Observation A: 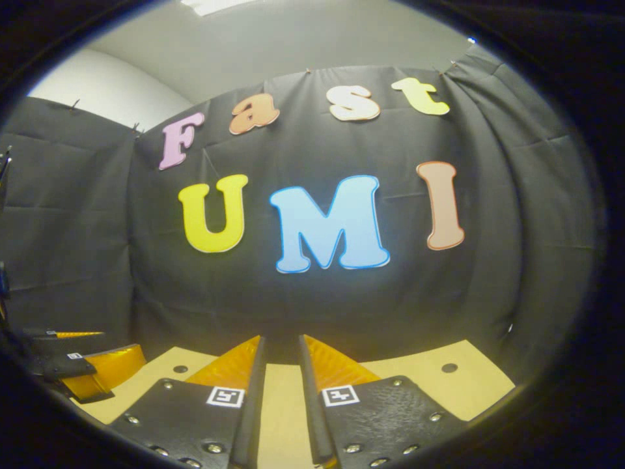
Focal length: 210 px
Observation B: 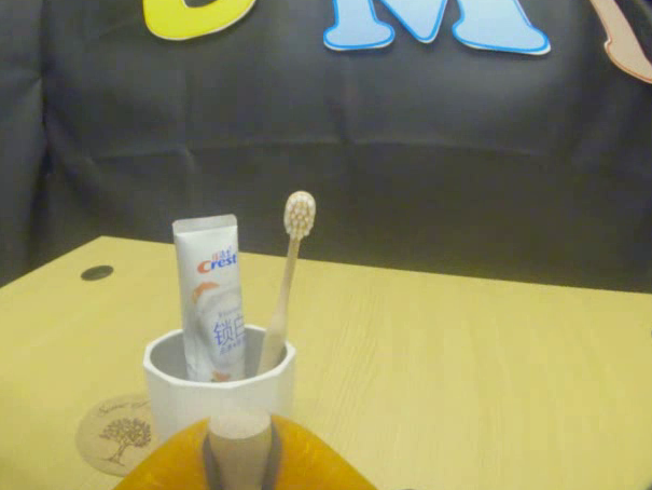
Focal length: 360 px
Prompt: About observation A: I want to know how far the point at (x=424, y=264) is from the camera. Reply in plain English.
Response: The point at (x=424, y=264) has a depth from the camera of 545 mm.

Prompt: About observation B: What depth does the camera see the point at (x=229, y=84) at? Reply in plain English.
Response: Relative to the camera, the point at (x=229, y=84) sits at a depth of 538 mm.

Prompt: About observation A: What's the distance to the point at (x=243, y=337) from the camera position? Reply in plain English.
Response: The image puts the point at (x=243, y=337) at a depth of 622 mm.

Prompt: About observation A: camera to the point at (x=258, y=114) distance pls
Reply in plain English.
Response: The camera is separated from the point at (x=258, y=114) by 645 mm.

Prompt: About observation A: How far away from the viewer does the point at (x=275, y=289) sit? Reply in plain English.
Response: The distance from the camera to the point at (x=275, y=289) is 612 mm.

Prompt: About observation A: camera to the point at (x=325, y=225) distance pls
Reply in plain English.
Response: The z-distance from the camera to the point at (x=325, y=225) is 583 mm.

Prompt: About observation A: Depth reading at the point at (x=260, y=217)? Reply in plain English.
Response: Seen from the camera, the point at (x=260, y=217) lies at a depth of 627 mm.

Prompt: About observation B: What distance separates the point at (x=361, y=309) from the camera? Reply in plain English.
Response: The z-distance from the camera to the point at (x=361, y=309) is 388 mm.

